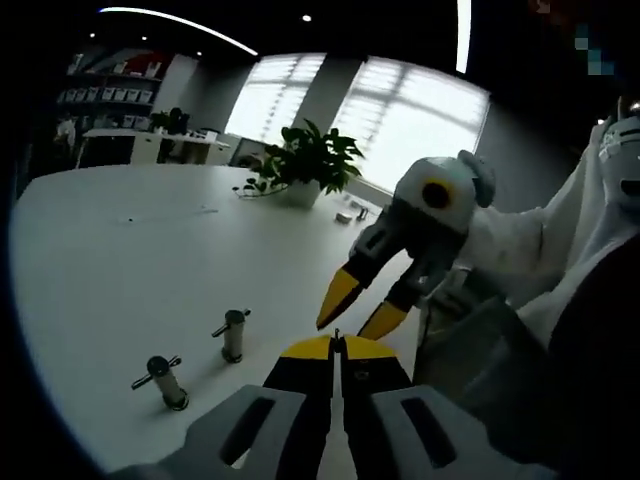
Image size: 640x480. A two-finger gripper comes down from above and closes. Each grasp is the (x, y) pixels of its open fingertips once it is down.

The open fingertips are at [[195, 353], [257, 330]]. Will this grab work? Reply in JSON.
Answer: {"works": true}

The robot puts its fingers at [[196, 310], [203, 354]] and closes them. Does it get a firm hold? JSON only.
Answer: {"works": false, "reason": "slips"}

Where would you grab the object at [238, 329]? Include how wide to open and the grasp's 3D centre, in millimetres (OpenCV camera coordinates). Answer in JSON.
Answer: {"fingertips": [[222, 317], [246, 357]], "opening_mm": 56, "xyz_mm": [-102, 93, 183]}

